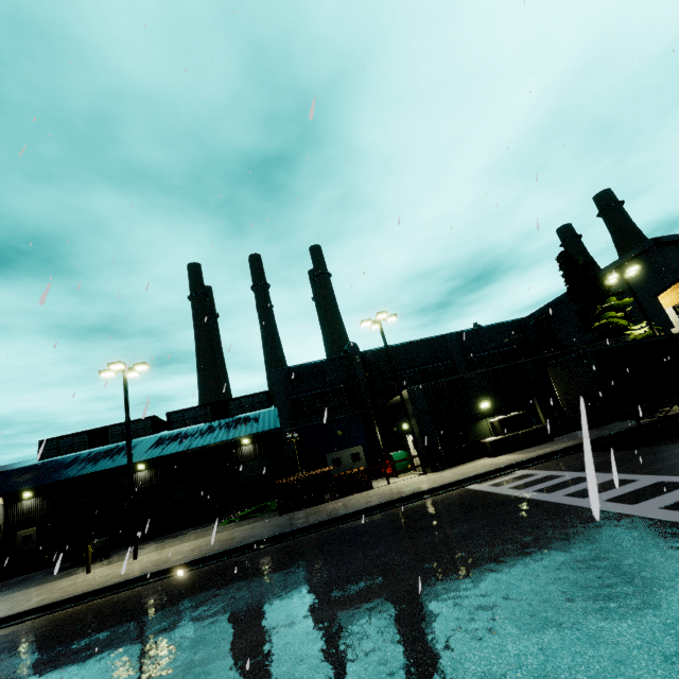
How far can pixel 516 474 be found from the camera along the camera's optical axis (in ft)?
47.4

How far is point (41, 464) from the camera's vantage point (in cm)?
3006

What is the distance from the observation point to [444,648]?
458cm

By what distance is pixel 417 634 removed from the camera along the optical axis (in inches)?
199

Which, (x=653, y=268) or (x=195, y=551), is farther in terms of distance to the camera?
(x=653, y=268)

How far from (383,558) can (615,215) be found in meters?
59.4

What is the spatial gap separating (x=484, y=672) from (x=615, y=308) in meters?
32.5

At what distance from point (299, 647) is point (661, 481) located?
981 cm

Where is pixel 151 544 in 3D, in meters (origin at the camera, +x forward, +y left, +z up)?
(21.66, 12.01, -13.10)

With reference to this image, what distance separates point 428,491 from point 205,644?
34.5ft

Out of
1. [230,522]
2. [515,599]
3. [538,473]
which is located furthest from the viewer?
[230,522]

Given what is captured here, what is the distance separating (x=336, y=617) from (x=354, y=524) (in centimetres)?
724

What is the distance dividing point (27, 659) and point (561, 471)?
1682cm

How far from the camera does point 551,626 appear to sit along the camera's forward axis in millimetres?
4465

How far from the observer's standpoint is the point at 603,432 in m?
18.0

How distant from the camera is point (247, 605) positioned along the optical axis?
25.9 feet

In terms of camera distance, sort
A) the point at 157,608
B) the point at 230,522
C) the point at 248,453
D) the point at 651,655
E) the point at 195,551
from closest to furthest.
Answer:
the point at 651,655 → the point at 157,608 → the point at 195,551 → the point at 230,522 → the point at 248,453

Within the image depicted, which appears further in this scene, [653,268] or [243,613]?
[653,268]

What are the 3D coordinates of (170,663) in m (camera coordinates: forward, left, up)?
(6.12, 3.05, -5.85)

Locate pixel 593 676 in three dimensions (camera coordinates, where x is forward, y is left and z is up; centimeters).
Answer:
(354, -265, -351)

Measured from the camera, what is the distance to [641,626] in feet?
13.3

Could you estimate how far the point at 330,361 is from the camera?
2933cm

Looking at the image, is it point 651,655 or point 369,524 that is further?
point 369,524
